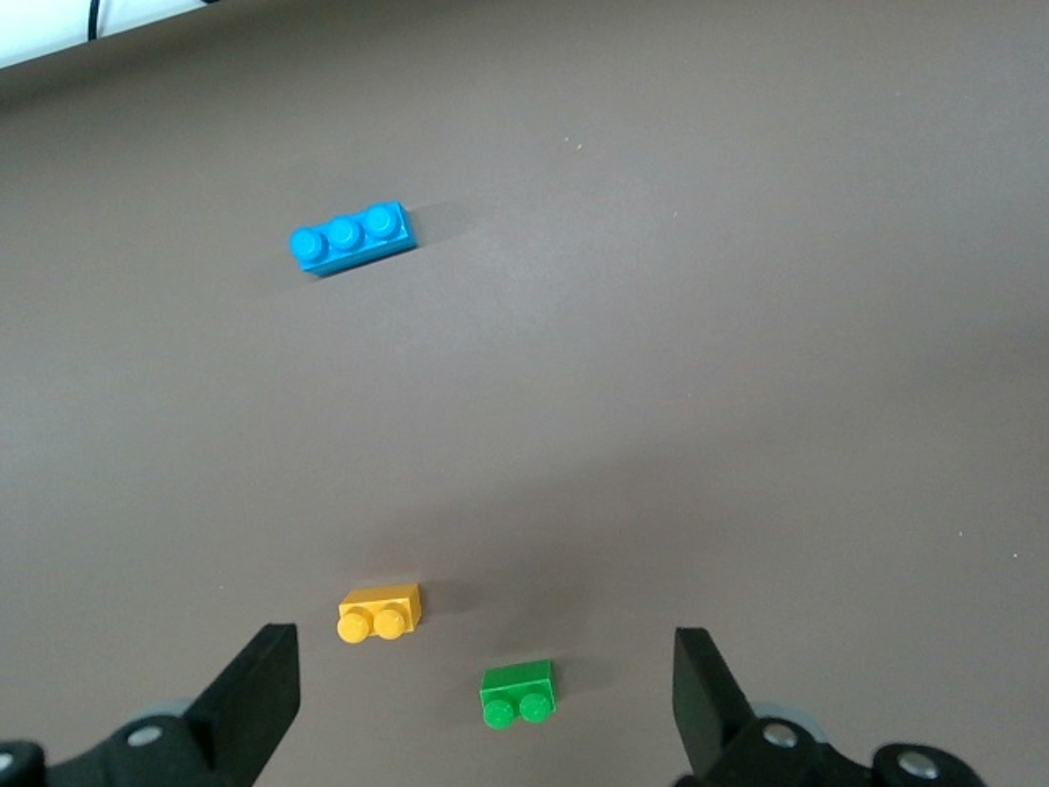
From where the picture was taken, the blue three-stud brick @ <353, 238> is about 52 cm away.
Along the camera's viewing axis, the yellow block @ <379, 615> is 53 cm out.
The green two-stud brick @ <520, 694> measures 7 cm across.
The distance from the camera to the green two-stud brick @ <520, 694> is 55 cm.
